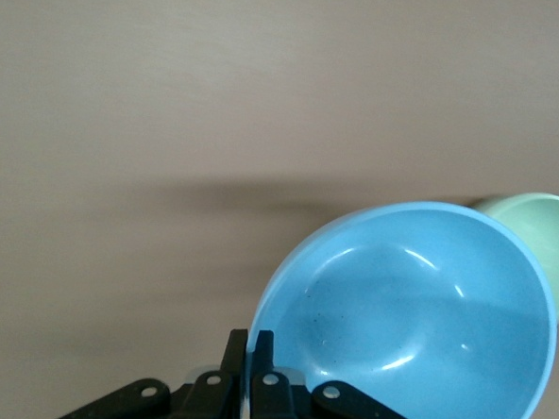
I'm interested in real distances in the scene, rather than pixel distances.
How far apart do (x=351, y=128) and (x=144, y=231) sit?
20.5cm

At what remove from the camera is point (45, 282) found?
12.69 inches

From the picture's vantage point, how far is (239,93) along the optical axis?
306 millimetres

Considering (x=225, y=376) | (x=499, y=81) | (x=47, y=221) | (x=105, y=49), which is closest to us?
(x=225, y=376)

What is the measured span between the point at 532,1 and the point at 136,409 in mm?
409

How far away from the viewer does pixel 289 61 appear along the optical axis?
0.305 metres

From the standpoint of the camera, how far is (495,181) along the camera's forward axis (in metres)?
0.354

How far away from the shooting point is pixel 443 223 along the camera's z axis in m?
0.164

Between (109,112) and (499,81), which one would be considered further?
(499,81)

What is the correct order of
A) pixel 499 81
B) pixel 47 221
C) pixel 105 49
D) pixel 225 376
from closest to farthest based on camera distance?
pixel 225 376 → pixel 105 49 → pixel 47 221 → pixel 499 81

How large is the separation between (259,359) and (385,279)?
8.2 centimetres

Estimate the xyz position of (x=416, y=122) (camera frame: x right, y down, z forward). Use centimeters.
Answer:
(12.3, -7.8, 33.1)

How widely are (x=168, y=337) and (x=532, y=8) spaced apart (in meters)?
0.443

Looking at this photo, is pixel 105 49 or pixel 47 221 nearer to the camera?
pixel 105 49

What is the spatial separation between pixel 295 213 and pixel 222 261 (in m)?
0.081

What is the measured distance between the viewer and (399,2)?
0.998 feet

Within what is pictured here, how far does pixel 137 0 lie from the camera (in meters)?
0.281

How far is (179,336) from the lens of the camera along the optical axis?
0.354m

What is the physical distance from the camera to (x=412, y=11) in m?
0.307

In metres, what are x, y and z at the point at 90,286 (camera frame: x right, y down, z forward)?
(-0.173, 0.070, 0.329)

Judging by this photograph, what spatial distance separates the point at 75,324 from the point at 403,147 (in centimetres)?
34.6

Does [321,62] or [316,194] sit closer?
[321,62]

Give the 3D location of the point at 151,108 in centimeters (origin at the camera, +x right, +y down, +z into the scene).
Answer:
(-10.6, -8.3, 30.1)
